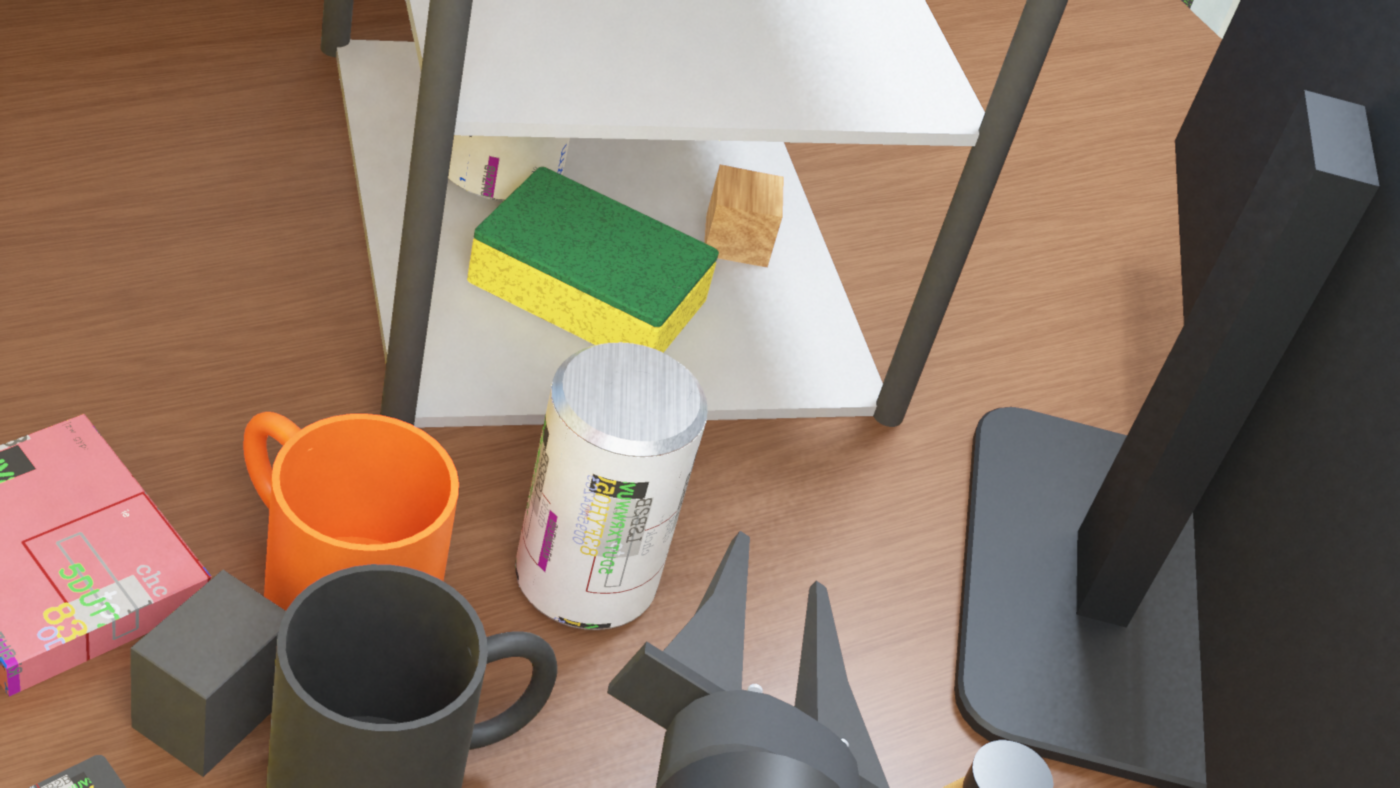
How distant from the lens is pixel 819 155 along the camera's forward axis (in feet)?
3.724

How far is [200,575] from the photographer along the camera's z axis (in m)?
0.794

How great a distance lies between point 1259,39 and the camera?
93.8cm

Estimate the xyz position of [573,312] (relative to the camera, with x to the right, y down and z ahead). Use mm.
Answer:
(-64, -41, 956)

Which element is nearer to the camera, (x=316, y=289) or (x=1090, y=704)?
(x=1090, y=704)

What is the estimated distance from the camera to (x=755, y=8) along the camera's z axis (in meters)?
0.892

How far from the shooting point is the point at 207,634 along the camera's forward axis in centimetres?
73.4

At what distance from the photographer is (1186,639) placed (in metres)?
0.897

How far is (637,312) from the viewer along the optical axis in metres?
0.936

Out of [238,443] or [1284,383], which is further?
[238,443]

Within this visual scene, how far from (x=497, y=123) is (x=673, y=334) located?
212 mm

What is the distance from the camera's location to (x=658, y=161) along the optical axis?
1087 mm

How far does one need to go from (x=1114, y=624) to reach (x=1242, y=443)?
135mm

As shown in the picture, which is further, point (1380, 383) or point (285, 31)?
point (285, 31)

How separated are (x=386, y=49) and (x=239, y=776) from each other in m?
0.506

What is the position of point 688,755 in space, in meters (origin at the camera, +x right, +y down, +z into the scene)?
(-0.003, 0.109, 0.565)

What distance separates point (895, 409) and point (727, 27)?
0.220 metres

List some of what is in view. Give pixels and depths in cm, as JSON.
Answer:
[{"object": "monitor", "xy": [1228, 450], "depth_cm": 81.5}, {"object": "sponge", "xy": [591, 263], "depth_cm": 95.4}]
